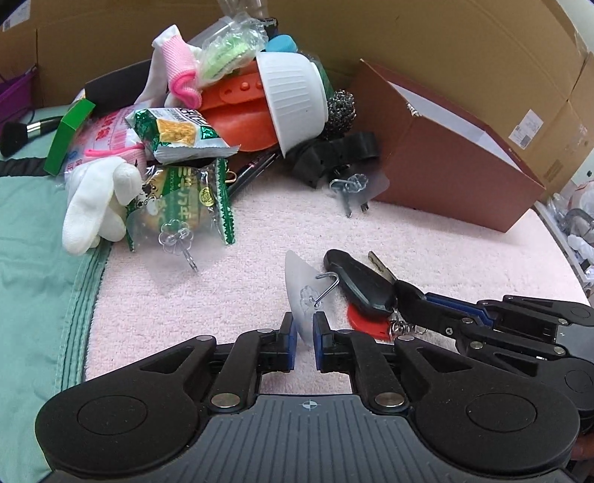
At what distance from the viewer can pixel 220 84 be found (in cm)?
21.5

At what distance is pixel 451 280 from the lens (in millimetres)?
251

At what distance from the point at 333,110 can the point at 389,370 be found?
268mm

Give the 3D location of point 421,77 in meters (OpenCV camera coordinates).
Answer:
(0.198, -0.269, 0.362)

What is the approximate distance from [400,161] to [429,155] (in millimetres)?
31

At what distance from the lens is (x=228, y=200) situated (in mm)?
212

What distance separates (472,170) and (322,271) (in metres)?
0.210

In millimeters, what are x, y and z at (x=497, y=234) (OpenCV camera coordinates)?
(314, -14, 357)

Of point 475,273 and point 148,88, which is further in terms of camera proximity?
point 475,273

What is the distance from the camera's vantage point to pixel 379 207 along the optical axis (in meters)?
0.294

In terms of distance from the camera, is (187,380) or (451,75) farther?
(451,75)

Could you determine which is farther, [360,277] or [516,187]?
[516,187]

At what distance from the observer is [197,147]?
0.623 feet

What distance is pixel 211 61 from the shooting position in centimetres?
19.5

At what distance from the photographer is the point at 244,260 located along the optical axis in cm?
20.1

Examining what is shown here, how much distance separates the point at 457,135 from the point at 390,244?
130mm

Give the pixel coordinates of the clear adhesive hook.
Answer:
[302, 298]

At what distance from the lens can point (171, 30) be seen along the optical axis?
193mm
